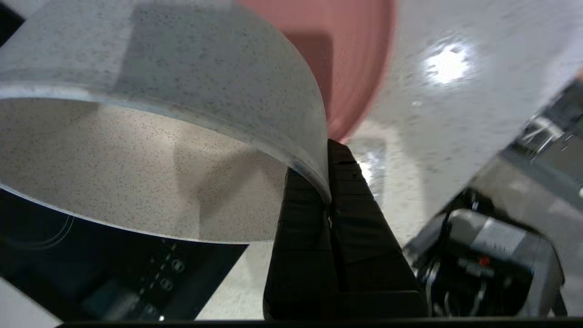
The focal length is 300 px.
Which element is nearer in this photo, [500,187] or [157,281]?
[157,281]

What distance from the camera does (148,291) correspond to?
0.290 m

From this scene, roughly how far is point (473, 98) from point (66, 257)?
1.226 ft

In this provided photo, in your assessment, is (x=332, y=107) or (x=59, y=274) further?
(x=59, y=274)

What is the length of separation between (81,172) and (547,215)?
1166mm

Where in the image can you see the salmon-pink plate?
(350, 59)

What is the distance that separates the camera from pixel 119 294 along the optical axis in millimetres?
296

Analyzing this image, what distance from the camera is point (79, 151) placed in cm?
15.1

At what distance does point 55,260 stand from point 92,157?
8.40 inches

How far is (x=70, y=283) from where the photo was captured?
0.988 ft

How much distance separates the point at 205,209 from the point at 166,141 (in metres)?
0.048

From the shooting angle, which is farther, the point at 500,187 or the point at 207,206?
the point at 500,187

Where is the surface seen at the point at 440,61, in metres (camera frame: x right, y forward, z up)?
(0.087, 0.171, 0.062)

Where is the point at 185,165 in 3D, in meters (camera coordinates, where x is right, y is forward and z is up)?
(-0.066, 0.186, 0.001)

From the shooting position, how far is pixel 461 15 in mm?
162

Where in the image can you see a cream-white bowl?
(150, 150)

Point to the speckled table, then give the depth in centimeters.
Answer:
(432,114), 18.0 centimeters

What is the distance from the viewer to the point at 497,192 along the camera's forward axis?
3.009ft

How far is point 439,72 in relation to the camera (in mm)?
173

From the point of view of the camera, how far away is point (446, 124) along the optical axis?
0.591 ft
